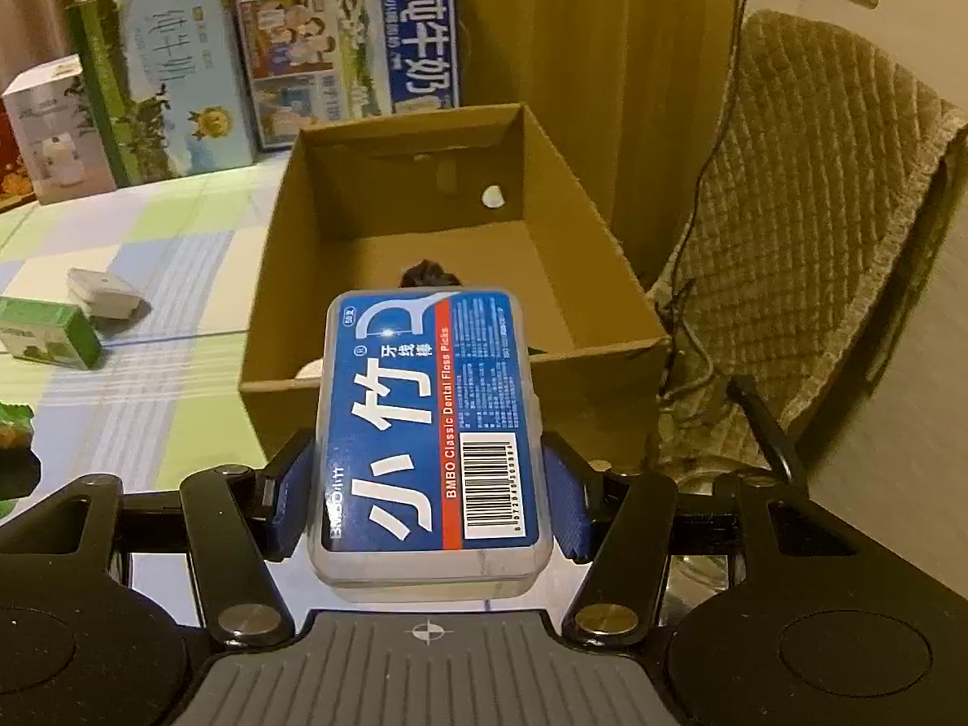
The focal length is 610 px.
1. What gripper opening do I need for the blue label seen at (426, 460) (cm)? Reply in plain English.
Width-wise, the blue label seen at (426, 460) comes in at 4.3 cm.
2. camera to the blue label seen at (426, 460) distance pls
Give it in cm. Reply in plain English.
The blue label seen at (426, 460) is at a depth of 12.4 cm.
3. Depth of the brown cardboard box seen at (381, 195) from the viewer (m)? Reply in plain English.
The brown cardboard box seen at (381, 195) is at a depth of 0.582 m.
